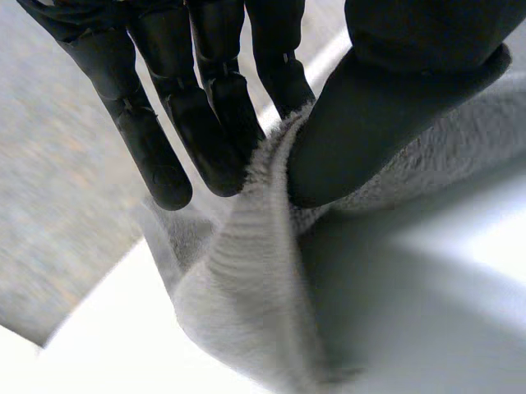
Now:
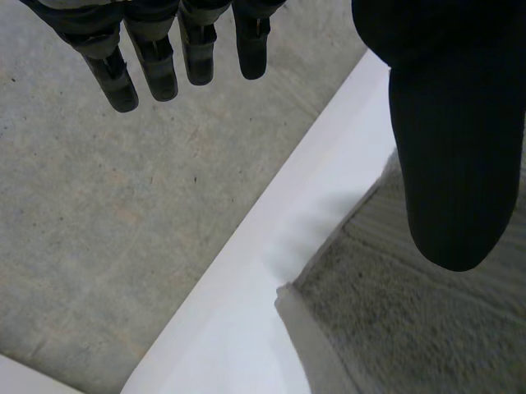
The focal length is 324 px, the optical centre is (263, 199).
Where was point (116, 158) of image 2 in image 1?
[75, 126]
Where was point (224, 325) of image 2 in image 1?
[157, 268]
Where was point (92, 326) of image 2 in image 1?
[32, 274]
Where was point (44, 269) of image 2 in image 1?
out of view
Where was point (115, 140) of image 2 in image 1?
[76, 111]
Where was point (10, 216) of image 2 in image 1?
out of view
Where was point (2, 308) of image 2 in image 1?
out of view
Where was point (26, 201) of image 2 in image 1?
out of view
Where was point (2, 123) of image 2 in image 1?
out of view
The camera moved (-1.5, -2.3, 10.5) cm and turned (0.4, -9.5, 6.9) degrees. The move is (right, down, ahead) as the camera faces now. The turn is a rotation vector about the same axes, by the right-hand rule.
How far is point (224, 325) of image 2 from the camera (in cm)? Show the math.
Match in image 1: (157, 268)
Lens distortion: small
Corrected for the turn = (157, 268) rotated by (-0.4, 9.5, -6.9) degrees = (222, 276)
Shift in y = 276 - 325 = -49 px
Pixels from centre = 276 - 199 = 77 px
Depth = (focal length × move down - pixels from centre × move ahead) / shift = (324 × (-2.3) - 77 × 10.5) / (-49) = (-745.2 - 808.5) / (-49) = -1553.7 / (-49) = 31.7 cm
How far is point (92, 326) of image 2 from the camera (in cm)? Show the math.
Match in image 1: (32, 274)
Lens distortion: small
Corrected for the turn = (32, 274) rotated by (-0.4, 9.5, -6.9) degrees = (114, 291)
Shift in y = 291 - 326 = -35 px
Pixels from centre = 291 - 199 = 92 px
Depth = (focal length × move down - pixels from centre × move ahead) / shift = (324 × (-2.3) - 92 × 10.5) / (-35) = (-745.2 - 966) / (-35) = -1711.2 / (-35) = 48.9 cm
